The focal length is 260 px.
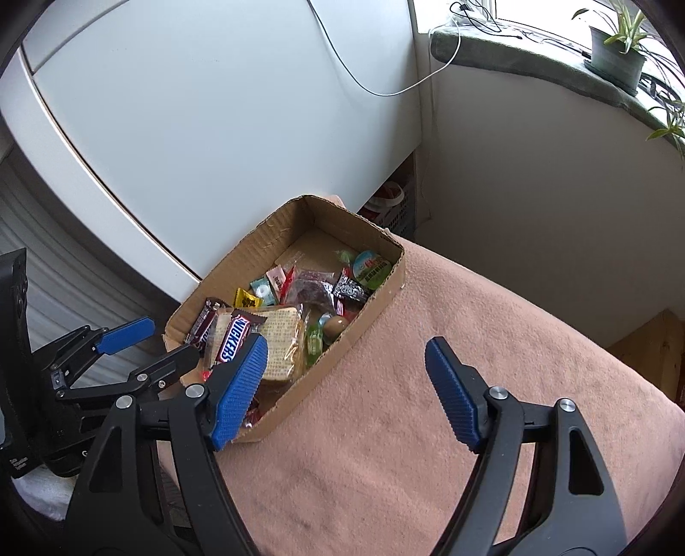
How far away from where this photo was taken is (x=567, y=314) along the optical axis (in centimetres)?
68.6

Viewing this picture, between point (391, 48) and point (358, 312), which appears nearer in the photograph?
point (358, 312)

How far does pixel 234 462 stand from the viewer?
0.790 feet

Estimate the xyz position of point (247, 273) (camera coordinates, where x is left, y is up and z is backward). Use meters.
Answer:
(0.137, -0.003, -0.357)

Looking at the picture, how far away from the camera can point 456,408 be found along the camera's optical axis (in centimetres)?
7.8

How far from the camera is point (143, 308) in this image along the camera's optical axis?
0.388m

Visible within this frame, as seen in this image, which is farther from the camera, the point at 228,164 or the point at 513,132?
the point at 513,132

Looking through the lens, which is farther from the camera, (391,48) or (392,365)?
(391,48)

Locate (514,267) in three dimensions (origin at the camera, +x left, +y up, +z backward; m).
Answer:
(-0.572, 0.010, -0.755)

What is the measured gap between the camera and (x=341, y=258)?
0.363m

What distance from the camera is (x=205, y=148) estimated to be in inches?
10.09

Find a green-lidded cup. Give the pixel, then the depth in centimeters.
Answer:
(373, 265), 33.4 centimeters

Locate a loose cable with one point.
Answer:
[386,95]

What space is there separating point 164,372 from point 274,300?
0.750 feet

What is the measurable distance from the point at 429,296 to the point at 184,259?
31.9cm

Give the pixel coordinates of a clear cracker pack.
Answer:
(283, 338)

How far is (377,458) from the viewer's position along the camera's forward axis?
22.8 cm

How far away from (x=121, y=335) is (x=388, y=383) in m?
0.274

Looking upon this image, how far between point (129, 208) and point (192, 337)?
0.185 meters

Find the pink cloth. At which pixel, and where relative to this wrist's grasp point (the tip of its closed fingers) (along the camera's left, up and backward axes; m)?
(428,428), offset (-0.089, -0.132, -0.106)

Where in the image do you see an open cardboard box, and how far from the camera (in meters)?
(377, 300), 0.285 meters

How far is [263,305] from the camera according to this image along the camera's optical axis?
0.348 metres
